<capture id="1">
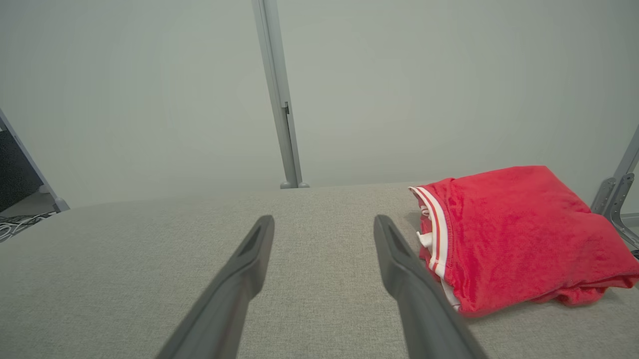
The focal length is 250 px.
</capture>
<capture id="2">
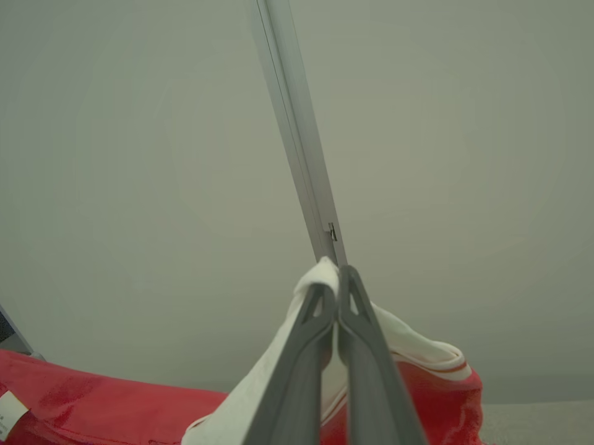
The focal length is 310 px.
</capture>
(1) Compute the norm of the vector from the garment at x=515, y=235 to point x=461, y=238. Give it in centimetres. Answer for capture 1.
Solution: About 5.2 centimeters
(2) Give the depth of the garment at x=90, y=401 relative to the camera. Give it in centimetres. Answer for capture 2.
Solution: About 23.8 centimeters
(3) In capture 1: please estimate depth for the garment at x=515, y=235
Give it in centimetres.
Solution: About 25.9 centimeters
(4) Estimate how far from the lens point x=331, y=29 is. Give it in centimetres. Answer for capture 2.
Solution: About 44.0 centimeters
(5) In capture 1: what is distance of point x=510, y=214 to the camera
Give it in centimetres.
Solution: About 27.1 centimeters
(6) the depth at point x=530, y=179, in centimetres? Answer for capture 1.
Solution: About 30.8 centimeters
